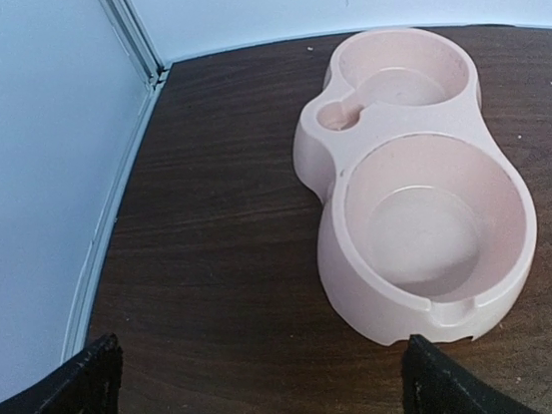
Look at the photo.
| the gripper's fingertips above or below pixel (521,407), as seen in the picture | above |
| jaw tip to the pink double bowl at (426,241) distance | 17.7 centimeters |
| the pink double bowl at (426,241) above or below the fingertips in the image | above |
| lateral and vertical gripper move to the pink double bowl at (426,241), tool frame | right: 11.9 centimeters; down: 4.4 centimeters |
